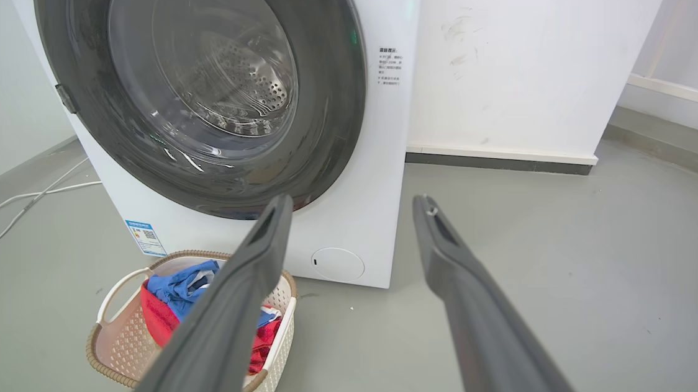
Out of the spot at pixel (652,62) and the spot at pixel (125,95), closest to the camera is the spot at pixel (125,95).
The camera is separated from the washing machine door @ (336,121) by 40.6 centimeters.
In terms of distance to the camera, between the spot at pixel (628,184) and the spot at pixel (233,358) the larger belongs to the spot at pixel (628,184).
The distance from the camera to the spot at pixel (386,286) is 67.6 centimeters.
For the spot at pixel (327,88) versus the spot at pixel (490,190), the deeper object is the spot at pixel (490,190).
